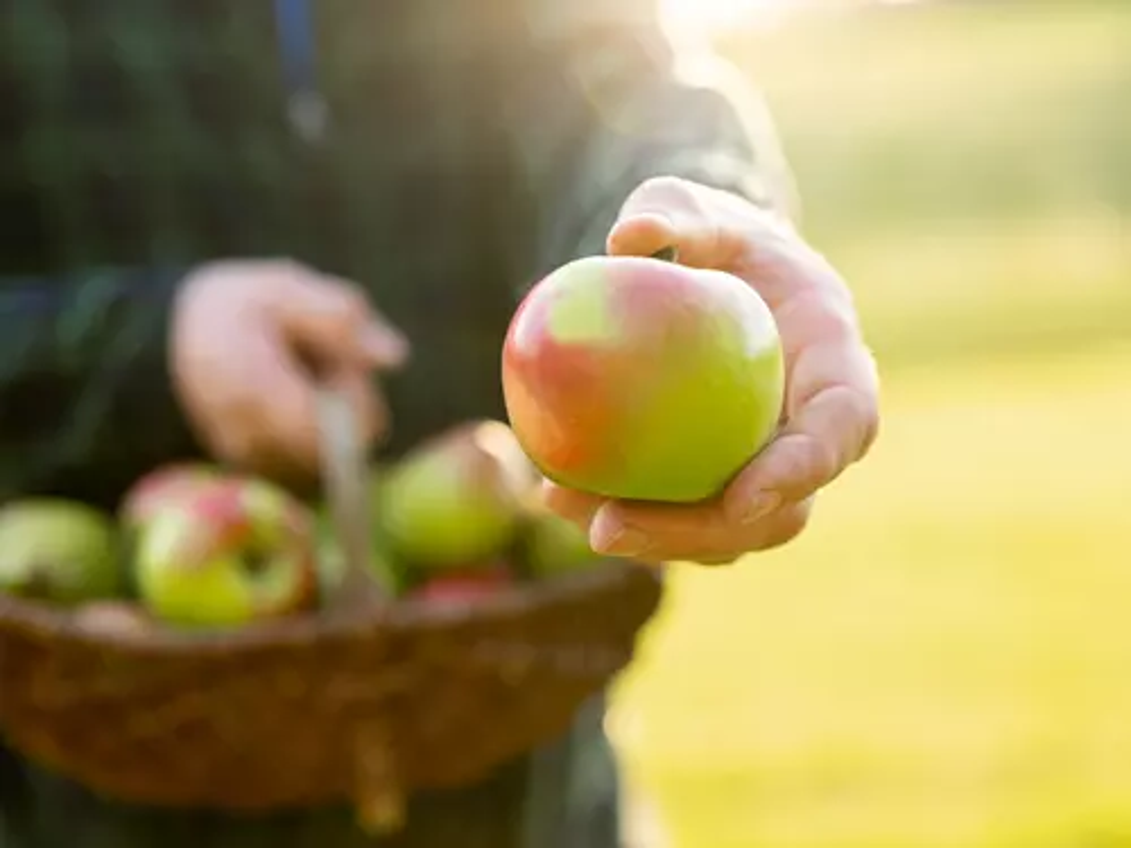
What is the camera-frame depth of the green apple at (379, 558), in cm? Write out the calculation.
Edges: (325, 511), (325, 602)
Physical size across the view ≈ 4.1 cm
Size in the image = 602 - 511 = 91 px
Focal length ≈ 3280 px
Distance = focal length · physical size / size in the image = 3280 · 4.1 / 91 = 147.8 cm
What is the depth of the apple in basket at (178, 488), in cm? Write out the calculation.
Edges: (121, 523), (211, 465)
Physical size across the view ≈ 4.8 cm
Size in the image = √((211 - 121)² + (523 - 465)²) = 107 px
Distance = focal length · physical size / size in the image = 3280 · 4.8 / 107 = 147.1 cm
